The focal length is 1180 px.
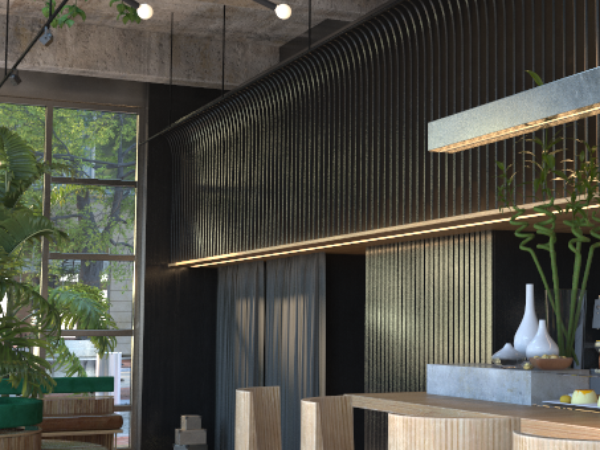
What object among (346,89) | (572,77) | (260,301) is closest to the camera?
(572,77)

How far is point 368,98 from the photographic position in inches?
329

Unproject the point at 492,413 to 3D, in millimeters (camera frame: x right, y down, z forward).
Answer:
(766, 756, 4647)

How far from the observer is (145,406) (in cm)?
1297

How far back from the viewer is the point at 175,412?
42.9ft

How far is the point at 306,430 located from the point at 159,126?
9.12m

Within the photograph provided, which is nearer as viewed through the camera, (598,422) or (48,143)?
(598,422)

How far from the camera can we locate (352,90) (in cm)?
866

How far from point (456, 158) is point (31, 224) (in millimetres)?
3541

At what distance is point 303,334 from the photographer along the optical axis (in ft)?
34.8

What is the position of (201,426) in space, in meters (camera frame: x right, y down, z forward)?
(-1.05, 2.22, 13.17)

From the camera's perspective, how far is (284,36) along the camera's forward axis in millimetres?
12630

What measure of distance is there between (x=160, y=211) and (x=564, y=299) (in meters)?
8.27

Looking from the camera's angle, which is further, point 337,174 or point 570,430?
point 337,174

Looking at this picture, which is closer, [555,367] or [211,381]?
[555,367]

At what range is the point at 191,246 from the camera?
12.4m

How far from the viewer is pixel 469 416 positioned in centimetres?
479

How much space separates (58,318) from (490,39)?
14.2 feet

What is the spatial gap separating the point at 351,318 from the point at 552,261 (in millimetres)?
5193

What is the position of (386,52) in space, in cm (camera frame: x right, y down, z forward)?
(59, -119, 810)

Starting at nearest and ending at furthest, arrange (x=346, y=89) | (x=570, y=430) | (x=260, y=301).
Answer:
1. (x=570, y=430)
2. (x=346, y=89)
3. (x=260, y=301)

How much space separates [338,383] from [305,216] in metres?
1.82

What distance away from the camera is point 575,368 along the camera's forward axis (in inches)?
212
